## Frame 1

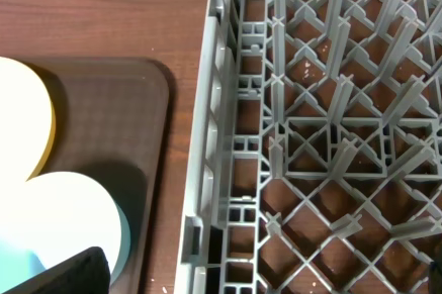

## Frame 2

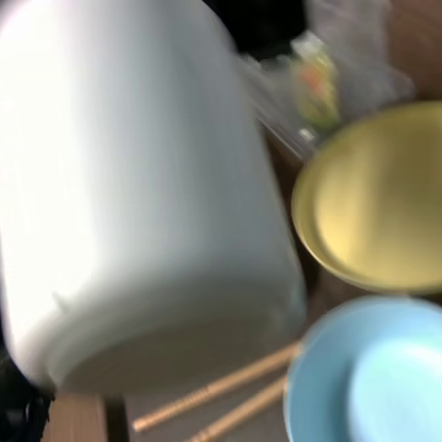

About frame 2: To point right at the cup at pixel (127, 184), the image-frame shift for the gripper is up.
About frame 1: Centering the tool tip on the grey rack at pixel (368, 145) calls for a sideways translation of ninety-four millimetres to the right.
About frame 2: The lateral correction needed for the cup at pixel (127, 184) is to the left.
